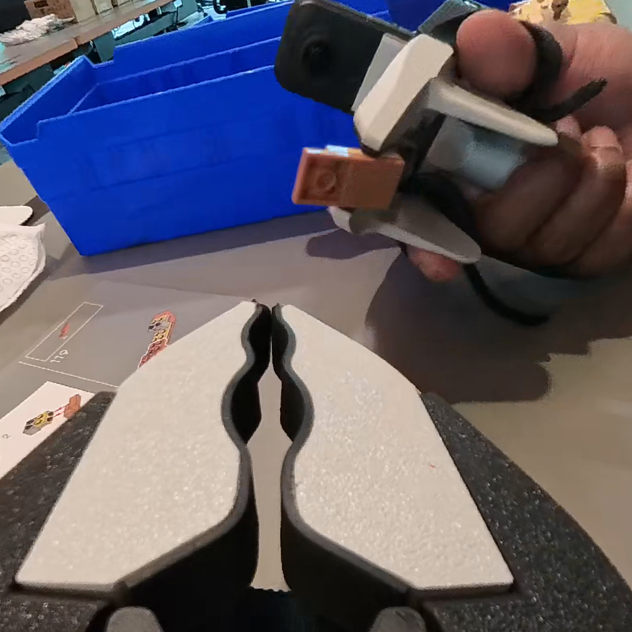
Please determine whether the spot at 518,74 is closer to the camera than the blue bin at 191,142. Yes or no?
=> Yes.
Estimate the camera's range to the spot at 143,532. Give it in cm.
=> 6.5 centimetres.
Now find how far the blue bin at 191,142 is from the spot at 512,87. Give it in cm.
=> 20.5 centimetres.
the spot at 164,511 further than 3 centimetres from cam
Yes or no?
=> Yes.
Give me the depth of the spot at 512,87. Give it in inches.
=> 7.6 inches.
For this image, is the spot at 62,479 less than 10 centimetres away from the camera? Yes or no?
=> Yes.
